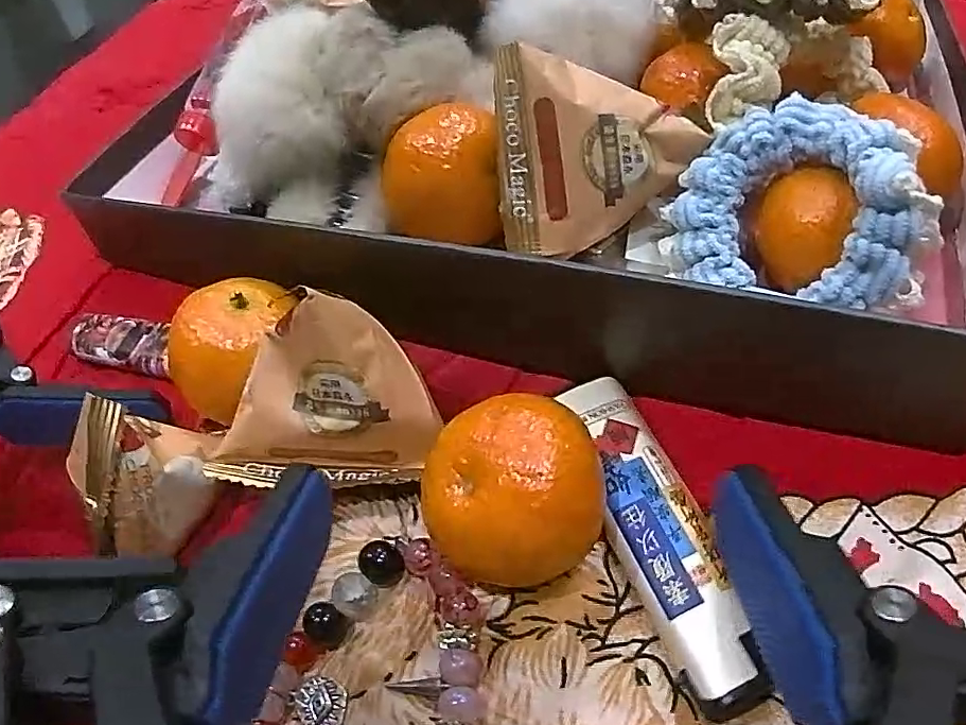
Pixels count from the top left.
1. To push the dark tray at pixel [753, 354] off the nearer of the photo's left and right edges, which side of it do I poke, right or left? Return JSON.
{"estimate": "left"}
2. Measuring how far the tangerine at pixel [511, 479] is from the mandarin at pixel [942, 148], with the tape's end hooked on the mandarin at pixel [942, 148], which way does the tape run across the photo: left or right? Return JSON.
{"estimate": "left"}
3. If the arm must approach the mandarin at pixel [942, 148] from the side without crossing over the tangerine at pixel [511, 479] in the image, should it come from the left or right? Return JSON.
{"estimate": "right"}
